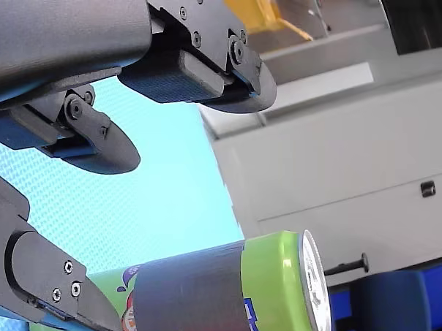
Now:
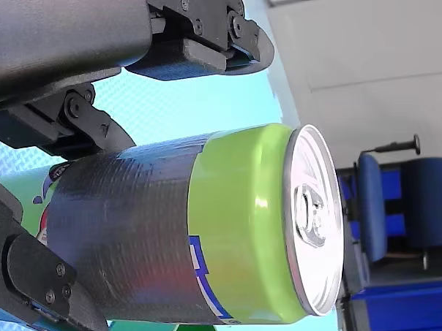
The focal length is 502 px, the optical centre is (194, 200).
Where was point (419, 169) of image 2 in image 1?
[369, 284]
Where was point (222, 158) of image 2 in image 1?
[259, 251]
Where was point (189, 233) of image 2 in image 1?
[244, 297]
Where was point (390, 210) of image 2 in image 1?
[341, 329]
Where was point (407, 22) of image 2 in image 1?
[353, 141]
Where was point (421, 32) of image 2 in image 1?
[368, 150]
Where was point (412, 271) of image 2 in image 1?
out of view
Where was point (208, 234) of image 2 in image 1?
[257, 297]
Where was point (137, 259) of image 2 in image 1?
[207, 318]
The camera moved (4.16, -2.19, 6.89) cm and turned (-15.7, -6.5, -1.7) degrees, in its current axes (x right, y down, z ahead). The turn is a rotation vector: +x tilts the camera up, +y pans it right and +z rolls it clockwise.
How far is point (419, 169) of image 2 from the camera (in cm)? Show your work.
Match in image 1: (369, 284)
Lens distortion: too large to triangulate
Estimated depth ≈ 214.9 cm
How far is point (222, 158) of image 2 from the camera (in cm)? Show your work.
Match in image 1: (259, 251)
Lens distortion: small
Without the rotation = (259, 251) rotated by (15.7, 6.5, 1.7) degrees = (320, 115)
Shift in x = 320 - 222 = 98 px
Pixels from centre = 320 - 194 = 126 px
Depth = (focal length · move right - pixels from centre · move ahead) / shift = (502 · 4.16 - 126 · 6.89) / 98 = (2088.32 - 868.14) / 98 = 1220.18 / 98 = 12.5 cm
